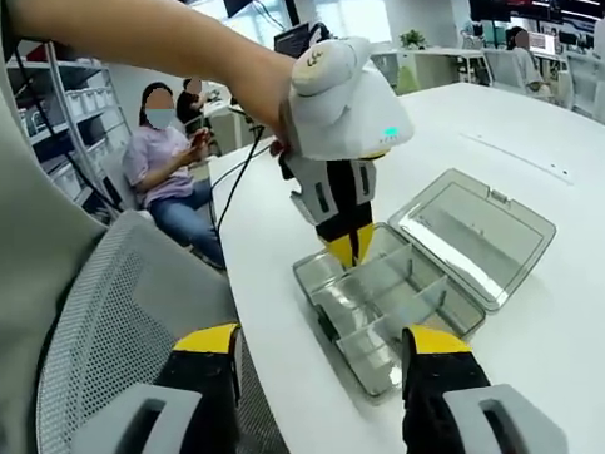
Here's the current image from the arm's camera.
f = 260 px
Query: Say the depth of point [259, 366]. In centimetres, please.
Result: around 24.1 cm
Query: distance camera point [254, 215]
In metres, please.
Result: around 0.469 m
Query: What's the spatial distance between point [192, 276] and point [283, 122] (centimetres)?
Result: around 22.3 cm
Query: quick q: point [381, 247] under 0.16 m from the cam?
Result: no
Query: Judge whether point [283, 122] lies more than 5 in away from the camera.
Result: yes
